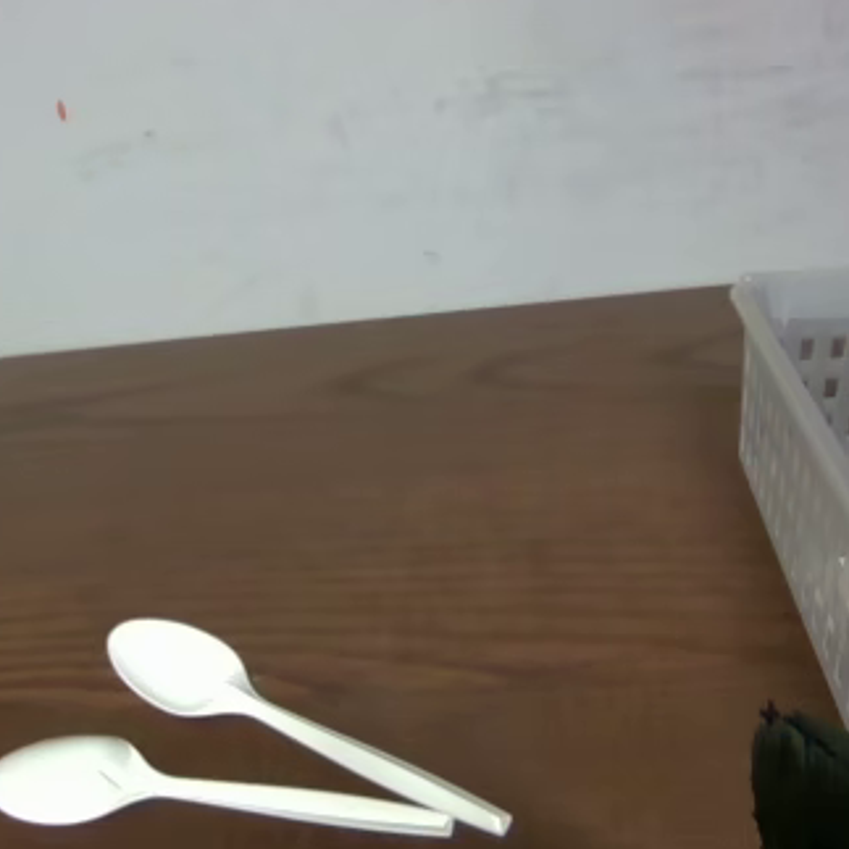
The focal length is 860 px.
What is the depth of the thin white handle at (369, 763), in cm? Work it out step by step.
Actual size ≈ 10.9 cm
Edges: (232, 701), (508, 826)
Size in the image = √((508 - 232)² + (826 - 701)²) = 303 px
Depth = focal length × actual size / size in the image = 860 × 10.9 / 303 = 30.9 cm
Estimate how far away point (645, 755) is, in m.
0.284
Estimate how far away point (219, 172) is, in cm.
56.6
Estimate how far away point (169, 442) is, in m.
0.502
